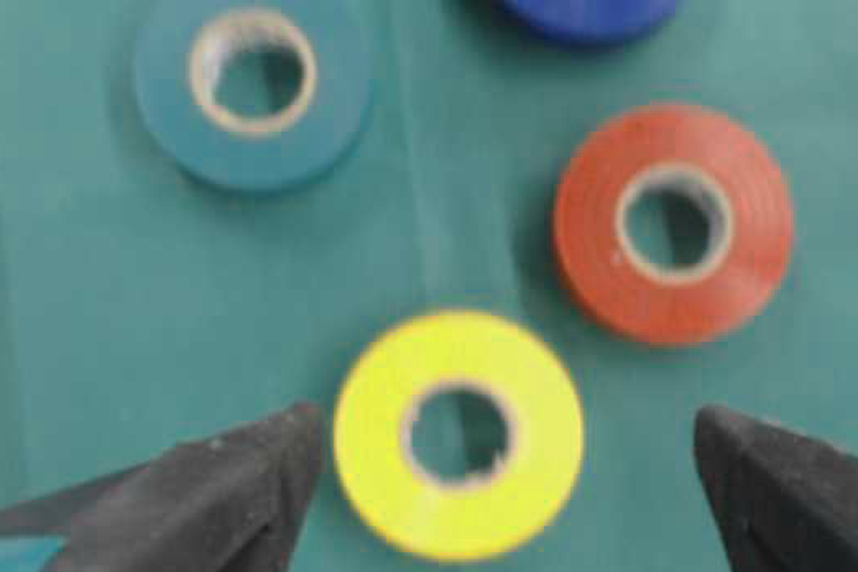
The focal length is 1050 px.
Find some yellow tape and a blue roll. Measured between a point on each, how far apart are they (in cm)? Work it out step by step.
Yellow tape: pixel (475, 518), depth ~ 32.0 cm
Blue roll: pixel (191, 36), depth ~ 32.5 cm
Difference in the image plane ~ 17.4 cm
Depth difference = 32.5 - 32.0 = 0.5 cm
Distance = sqrt(difference in the image plane**2 + depth difference**2) = sqrt(17.4**2 + 0.5**2) = 17.4 cm
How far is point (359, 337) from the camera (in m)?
0.339
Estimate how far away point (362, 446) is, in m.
0.319
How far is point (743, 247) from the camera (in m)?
0.329
